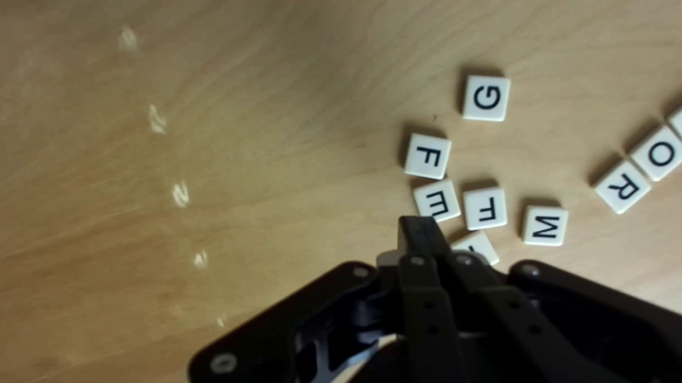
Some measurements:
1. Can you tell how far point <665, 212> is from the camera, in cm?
Looks like 18.9 cm.
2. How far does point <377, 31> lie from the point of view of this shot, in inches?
Somewhere near 7.0 in.
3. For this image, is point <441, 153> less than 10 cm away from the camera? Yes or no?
No
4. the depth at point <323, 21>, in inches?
7.1 in or so.
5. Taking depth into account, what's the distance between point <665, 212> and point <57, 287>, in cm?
My estimate is 30.8 cm.
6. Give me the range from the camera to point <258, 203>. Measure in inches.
Its depth is about 7.9 in.
